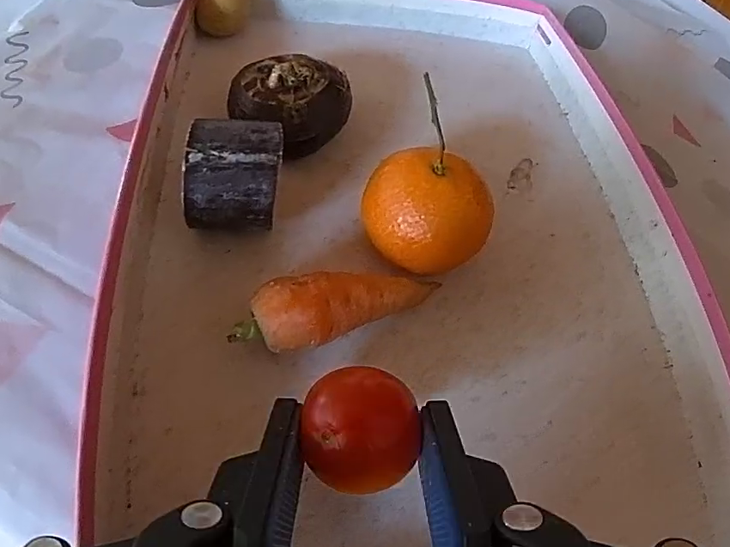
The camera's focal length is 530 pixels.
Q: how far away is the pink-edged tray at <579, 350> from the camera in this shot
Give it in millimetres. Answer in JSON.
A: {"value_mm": 168}
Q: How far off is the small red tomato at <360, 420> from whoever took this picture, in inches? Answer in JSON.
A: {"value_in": 4.0}
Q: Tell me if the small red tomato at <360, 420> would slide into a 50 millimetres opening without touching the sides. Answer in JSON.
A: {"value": true}
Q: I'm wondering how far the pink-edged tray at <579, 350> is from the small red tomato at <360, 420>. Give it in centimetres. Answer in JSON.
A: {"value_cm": 10.0}
